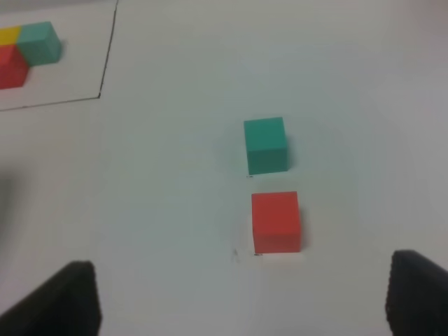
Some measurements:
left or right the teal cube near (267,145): Right.
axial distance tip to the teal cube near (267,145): 0.273 metres.
